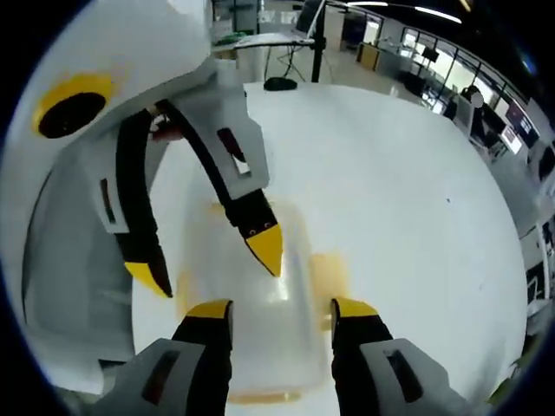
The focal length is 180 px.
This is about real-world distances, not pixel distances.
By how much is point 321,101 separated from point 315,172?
276 mm

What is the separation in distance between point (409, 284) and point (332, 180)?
0.201m

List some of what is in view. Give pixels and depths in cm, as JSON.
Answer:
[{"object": "container", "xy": [269, 354], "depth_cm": 16.1}, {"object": "latch", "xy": [328, 275], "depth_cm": 20.9}]

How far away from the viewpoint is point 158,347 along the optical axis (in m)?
0.043

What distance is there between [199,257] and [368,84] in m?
3.582

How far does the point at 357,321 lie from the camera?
7.7 cm

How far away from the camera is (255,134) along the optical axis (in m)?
0.078

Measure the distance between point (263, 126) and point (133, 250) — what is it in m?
0.338

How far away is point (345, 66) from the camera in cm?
284.8

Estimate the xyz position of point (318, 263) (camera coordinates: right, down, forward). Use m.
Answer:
(0.048, 0.061, 0.217)

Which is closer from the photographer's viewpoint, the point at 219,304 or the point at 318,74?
the point at 219,304

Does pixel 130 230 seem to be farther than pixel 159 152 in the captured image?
No

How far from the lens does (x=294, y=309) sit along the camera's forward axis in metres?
0.189

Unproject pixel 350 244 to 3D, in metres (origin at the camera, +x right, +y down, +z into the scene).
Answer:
(0.094, 0.042, 0.229)

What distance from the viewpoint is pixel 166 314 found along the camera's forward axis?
175mm

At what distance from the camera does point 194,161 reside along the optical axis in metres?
0.297

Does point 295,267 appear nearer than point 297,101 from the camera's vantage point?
Yes

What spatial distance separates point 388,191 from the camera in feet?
0.911
